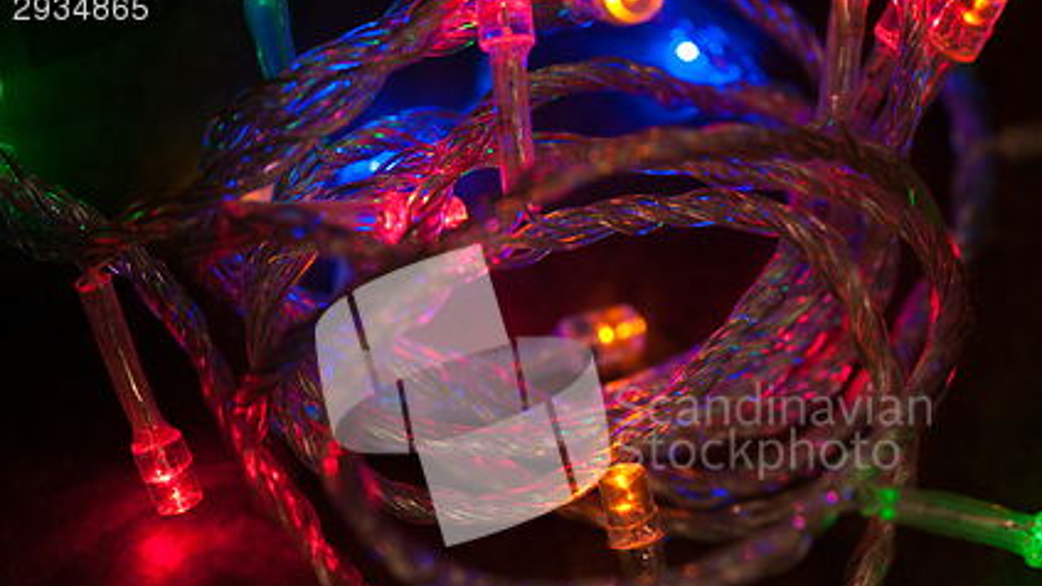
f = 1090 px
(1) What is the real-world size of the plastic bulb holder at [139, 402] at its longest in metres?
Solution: About 0.027 m, I think.
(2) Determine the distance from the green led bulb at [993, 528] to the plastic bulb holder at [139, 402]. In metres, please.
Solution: Best guess: 0.088 m.
